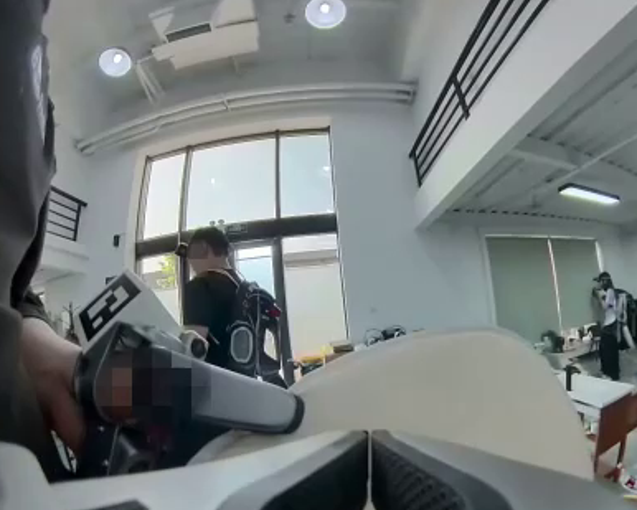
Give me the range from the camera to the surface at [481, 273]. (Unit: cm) ~343.2 centimetres
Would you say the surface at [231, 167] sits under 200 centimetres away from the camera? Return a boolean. False
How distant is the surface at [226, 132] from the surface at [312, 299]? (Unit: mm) ~3318 millimetres
